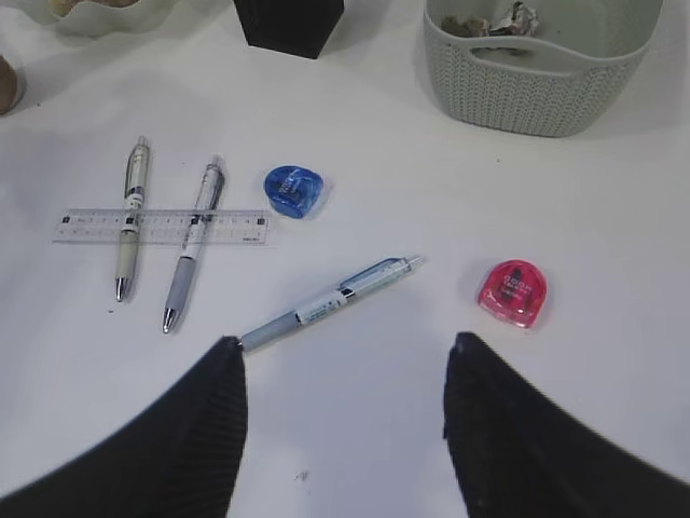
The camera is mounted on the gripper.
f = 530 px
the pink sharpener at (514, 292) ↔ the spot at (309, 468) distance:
16.3 cm
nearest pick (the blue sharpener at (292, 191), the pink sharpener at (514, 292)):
the pink sharpener
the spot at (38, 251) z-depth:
40.5 cm
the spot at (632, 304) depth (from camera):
33.9 cm
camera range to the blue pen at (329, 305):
35.0 cm
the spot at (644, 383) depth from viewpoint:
31.5 cm
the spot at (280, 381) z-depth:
33.7 cm
